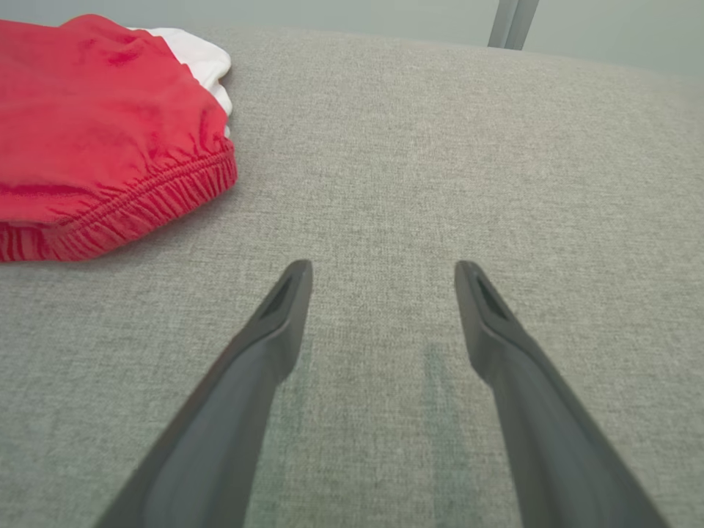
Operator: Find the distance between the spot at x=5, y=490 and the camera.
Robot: The depth of the spot at x=5, y=490 is 104 mm.
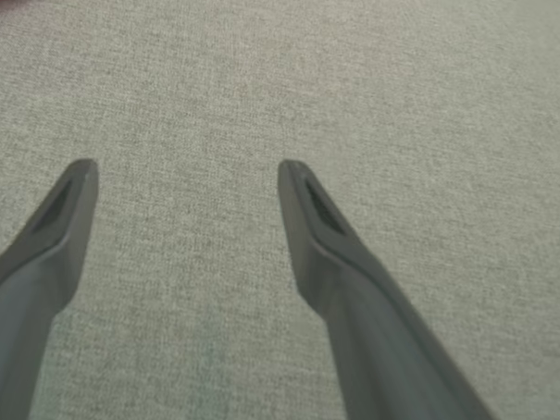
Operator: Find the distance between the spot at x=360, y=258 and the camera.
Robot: The depth of the spot at x=360, y=258 is 81 mm.
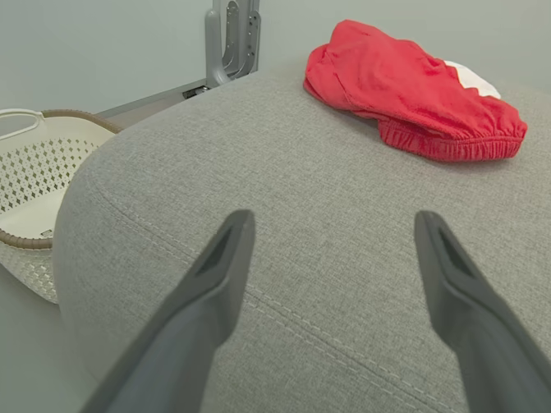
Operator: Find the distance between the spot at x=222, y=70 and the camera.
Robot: The depth of the spot at x=222, y=70 is 1034 mm.
